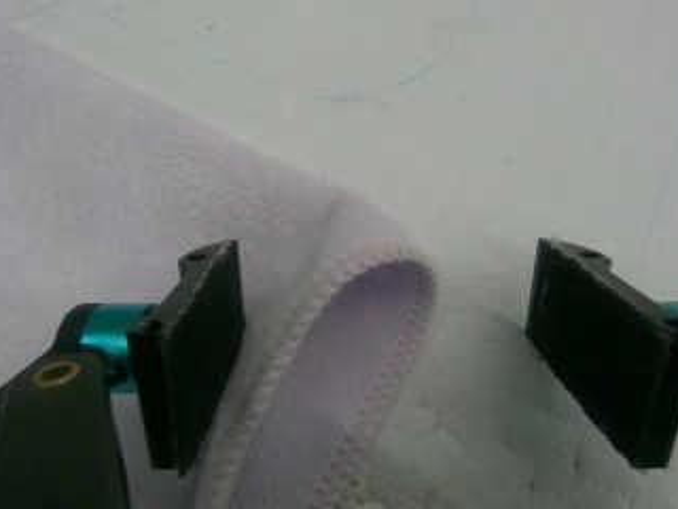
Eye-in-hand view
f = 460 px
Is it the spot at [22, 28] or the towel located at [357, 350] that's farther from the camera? spot at [22, 28]
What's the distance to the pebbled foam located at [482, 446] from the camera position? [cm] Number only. 9.4
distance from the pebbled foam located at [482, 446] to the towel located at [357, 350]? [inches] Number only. 1.3
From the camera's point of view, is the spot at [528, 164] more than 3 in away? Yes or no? Yes
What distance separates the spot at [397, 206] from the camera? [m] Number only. 0.120
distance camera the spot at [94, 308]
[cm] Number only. 7.6
